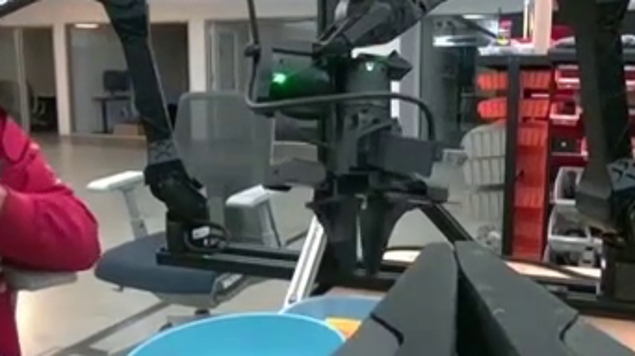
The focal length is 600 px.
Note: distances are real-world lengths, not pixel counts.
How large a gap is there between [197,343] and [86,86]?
4588 millimetres

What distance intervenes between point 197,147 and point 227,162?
14.5 cm

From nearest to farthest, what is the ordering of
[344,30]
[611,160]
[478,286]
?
[478,286] < [344,30] < [611,160]

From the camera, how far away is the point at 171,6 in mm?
4784

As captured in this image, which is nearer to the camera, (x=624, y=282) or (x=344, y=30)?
(x=344, y=30)

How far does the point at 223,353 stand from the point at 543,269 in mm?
509

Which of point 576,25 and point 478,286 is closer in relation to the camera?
point 478,286

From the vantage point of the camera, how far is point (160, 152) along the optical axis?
86.1 centimetres

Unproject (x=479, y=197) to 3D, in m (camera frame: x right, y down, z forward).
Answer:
(0.769, 0.091, 2.751)

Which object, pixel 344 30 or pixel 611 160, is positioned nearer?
pixel 344 30

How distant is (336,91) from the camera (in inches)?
22.26

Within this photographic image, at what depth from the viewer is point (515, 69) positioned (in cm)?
249.1

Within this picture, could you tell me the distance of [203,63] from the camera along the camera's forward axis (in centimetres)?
475.5

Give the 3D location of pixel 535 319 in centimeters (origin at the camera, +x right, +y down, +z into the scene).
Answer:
(2.7, 1.7, 7.0)

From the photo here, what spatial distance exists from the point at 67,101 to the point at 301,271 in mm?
4432

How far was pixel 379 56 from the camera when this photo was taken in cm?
57.5

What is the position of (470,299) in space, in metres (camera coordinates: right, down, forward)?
(0.022, 0.017, 0.082)

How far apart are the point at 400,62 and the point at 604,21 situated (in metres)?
0.22

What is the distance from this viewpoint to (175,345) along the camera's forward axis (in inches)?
17.99

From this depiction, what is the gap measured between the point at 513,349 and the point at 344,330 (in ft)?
1.75

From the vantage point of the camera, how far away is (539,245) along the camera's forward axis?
248.4 centimetres

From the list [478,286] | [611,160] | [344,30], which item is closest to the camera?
[478,286]

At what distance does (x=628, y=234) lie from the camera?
62.8 centimetres
